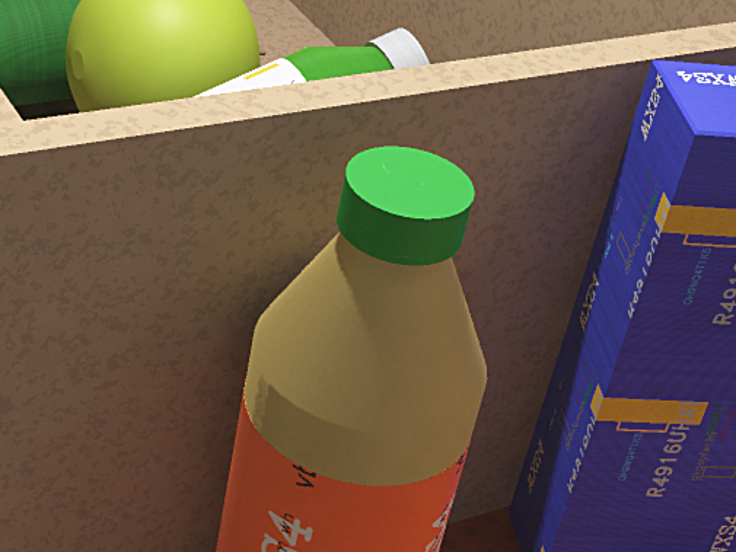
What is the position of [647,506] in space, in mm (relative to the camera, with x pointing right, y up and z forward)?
(84, -69, 483)

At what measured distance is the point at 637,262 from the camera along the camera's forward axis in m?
0.435

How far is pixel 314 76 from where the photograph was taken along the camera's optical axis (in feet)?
1.819

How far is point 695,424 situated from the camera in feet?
1.527

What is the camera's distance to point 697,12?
560mm

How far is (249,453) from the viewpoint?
397 mm

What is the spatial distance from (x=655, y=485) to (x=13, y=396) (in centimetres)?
19.7

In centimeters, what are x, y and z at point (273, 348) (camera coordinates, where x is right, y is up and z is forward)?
(-2.3, -1.8, 38.2)

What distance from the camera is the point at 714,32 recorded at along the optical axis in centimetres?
45.7

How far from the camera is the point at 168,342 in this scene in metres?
0.405

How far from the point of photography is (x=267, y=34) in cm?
77.0

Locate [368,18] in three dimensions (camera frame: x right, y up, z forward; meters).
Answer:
(0.000, 0.120, 0.742)

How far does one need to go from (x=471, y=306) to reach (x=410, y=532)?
86 mm

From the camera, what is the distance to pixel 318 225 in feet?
1.338

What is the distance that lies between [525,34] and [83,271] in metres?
0.314
